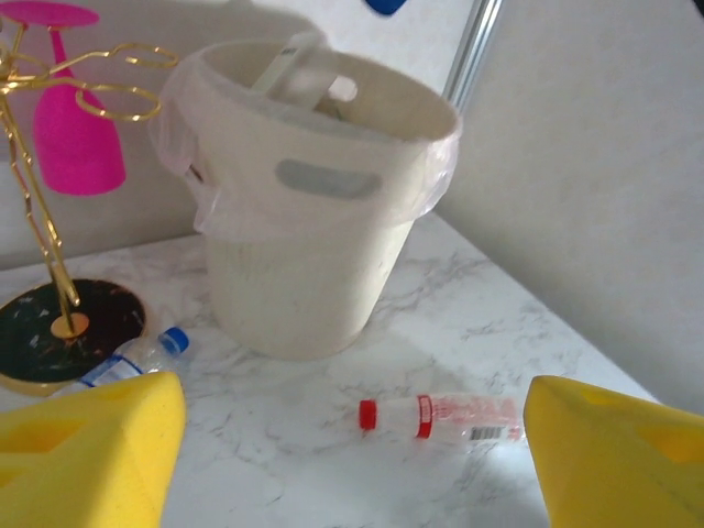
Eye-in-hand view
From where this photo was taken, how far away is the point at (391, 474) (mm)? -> It's about 442 mm away.
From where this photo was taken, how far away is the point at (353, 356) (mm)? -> It's about 550 mm away.
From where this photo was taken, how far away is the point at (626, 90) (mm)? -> It's about 617 mm away.
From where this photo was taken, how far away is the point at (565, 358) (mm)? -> It's about 637 mm away.
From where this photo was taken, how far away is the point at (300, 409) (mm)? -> It's about 477 mm away.
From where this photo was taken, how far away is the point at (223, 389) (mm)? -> It's about 475 mm away.
